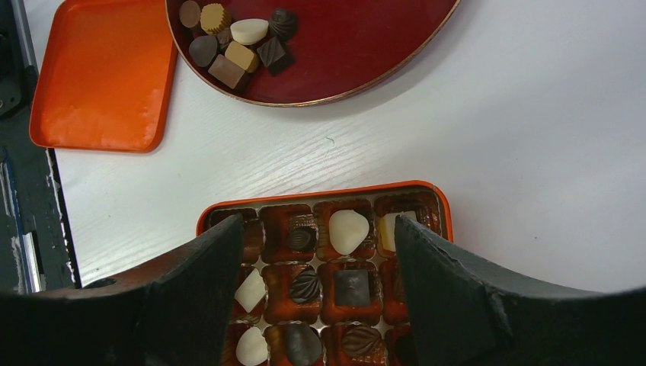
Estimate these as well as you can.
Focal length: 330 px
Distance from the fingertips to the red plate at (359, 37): 8 inches.
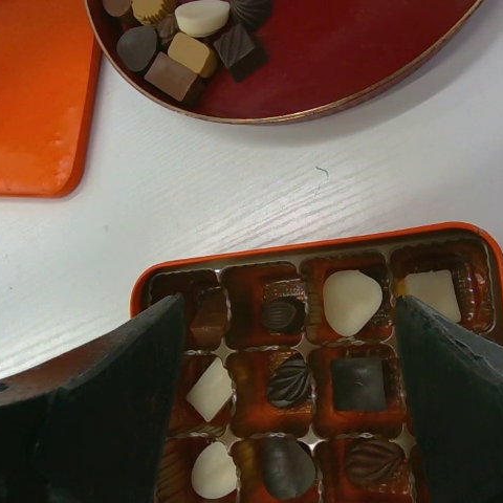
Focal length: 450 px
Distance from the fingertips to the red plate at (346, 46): 8 inches.
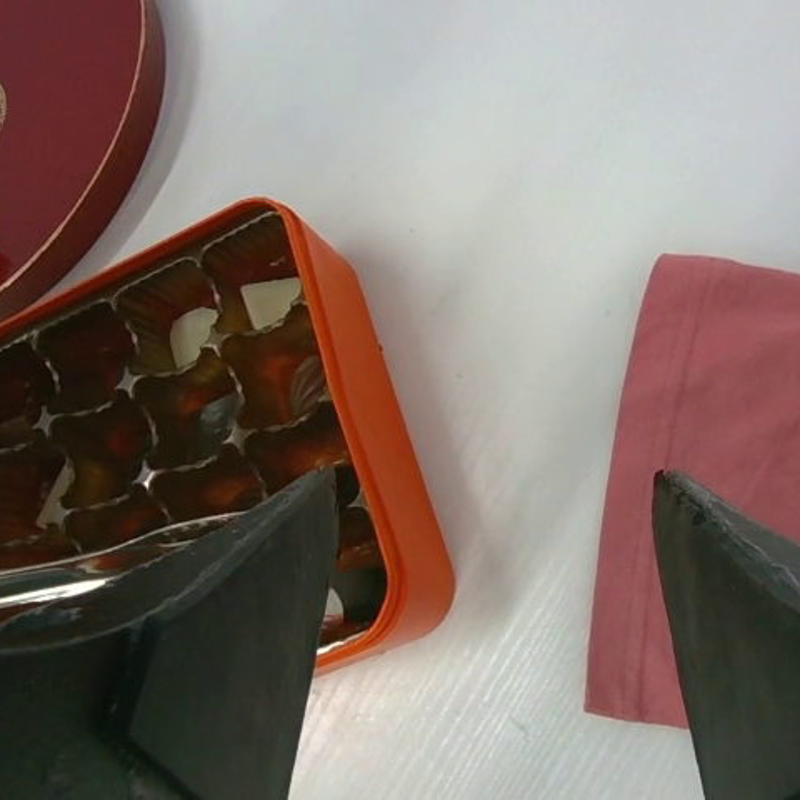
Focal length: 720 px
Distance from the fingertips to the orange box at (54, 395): 10 inches.
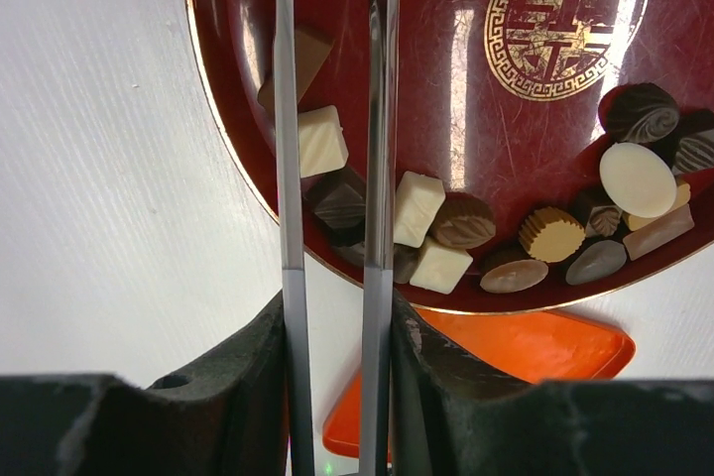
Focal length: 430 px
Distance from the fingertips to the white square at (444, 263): 4 inches.
